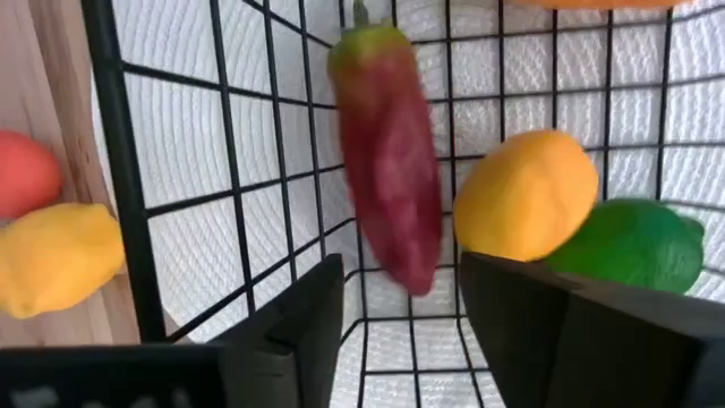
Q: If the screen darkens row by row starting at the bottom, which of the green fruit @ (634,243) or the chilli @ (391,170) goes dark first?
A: the green fruit
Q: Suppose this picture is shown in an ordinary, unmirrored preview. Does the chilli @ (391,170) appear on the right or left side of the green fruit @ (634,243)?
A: left
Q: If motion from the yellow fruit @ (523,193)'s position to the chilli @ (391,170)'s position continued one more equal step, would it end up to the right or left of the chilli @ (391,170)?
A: left
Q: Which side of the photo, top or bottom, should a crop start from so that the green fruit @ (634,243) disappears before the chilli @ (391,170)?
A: bottom
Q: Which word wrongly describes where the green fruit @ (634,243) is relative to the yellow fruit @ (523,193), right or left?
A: left
